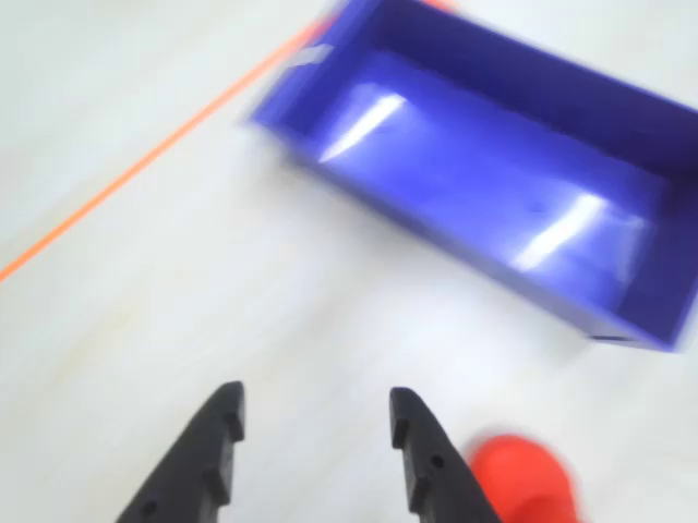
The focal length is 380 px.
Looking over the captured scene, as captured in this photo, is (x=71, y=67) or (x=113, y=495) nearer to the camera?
(x=113, y=495)

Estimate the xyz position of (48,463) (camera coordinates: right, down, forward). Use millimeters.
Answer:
(-163, 107, 229)

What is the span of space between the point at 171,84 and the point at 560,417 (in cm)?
34.2

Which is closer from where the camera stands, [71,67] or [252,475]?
[252,475]

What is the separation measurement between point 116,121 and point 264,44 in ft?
0.422

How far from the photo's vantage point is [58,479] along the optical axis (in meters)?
0.224

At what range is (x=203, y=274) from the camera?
254 mm

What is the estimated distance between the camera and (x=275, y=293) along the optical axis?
247mm

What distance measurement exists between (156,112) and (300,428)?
25.1cm

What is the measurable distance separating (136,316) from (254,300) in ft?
0.261

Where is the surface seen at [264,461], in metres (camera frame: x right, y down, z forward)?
(-0.030, 0.099, 0.213)

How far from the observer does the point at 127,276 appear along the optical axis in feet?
0.852

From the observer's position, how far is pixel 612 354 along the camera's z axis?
0.208 metres

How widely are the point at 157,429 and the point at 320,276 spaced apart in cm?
13.6

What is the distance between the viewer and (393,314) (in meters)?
0.237

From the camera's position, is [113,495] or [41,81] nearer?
[113,495]

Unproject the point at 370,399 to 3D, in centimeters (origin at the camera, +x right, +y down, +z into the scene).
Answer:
(3.0, 6.5, 21.9)

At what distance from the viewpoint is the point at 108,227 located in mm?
270

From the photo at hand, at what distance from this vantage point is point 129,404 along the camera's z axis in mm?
234

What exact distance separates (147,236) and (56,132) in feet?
0.391

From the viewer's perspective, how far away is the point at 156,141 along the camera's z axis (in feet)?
0.921
